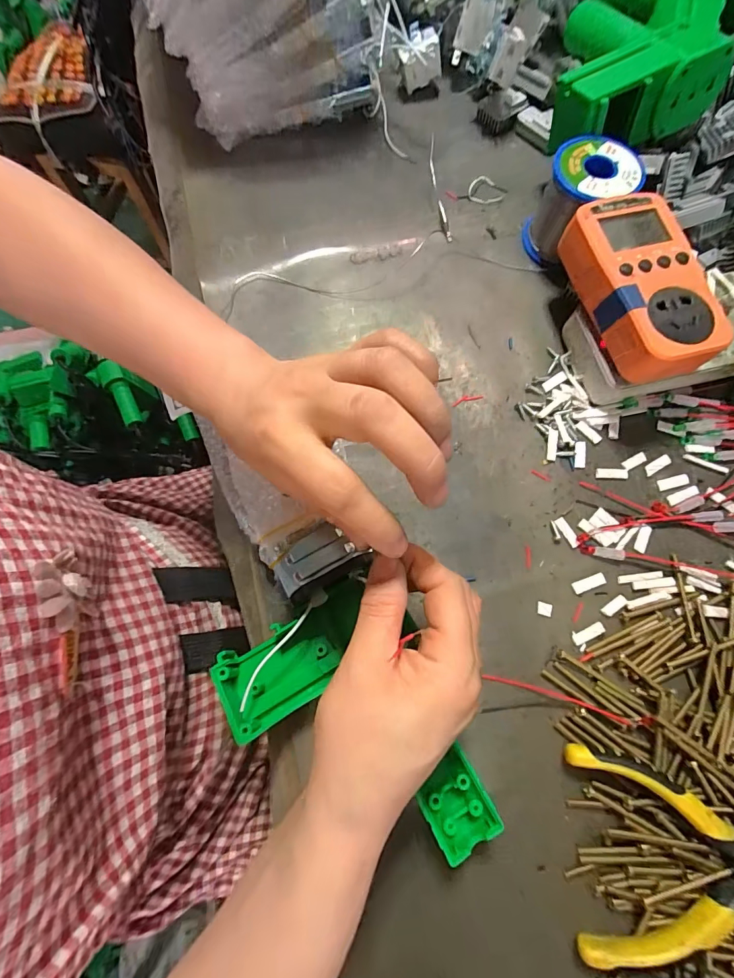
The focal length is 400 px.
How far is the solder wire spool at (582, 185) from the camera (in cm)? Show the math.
Edges: (523, 246), (636, 153)
Physical size ≈ 11.8 cm
Apparent size = √((636 − 523)² + (246 − 153)²) = 146 px
Distance from the camera = focal length × physical size / apparent size = 400 × 11.8 / 146 = 32.3 cm
